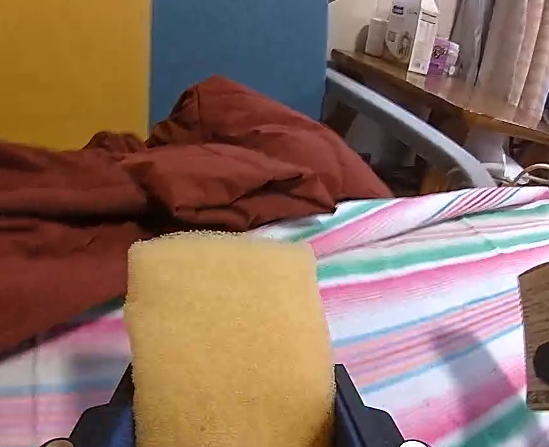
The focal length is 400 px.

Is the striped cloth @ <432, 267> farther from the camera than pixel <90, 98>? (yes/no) No.
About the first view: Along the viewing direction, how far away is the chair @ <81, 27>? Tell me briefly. 59.1 cm.
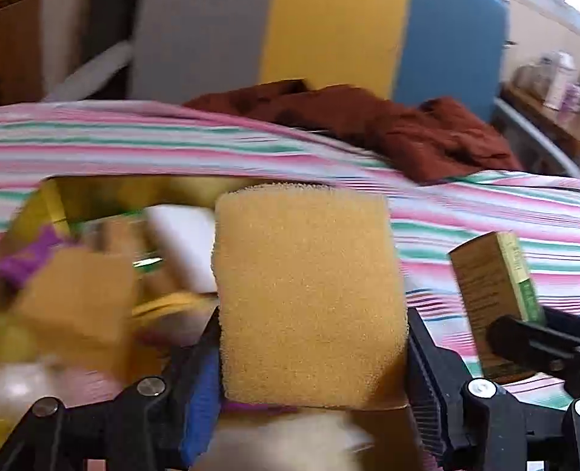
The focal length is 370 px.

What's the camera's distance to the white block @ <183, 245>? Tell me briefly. Roughly 25.7 cm from the viewpoint.
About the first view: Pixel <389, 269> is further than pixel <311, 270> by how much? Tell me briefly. It's 15.2 cm deeper.
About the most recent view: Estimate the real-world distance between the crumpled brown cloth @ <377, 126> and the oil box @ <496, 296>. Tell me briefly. Around 38.3 cm.
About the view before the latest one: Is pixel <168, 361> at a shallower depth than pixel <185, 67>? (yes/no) Yes.
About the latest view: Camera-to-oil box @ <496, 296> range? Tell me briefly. 15.1 cm from the camera.
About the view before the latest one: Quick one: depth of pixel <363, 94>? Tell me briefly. The depth is 76.0 cm.
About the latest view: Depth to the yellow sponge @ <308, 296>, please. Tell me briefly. I'd say 10.0 cm.
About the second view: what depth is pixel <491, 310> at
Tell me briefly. I'd estimate 15.2 cm.
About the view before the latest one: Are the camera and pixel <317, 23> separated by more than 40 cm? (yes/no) Yes.
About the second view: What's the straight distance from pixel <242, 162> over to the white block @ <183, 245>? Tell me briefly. Looks like 21.1 cm.
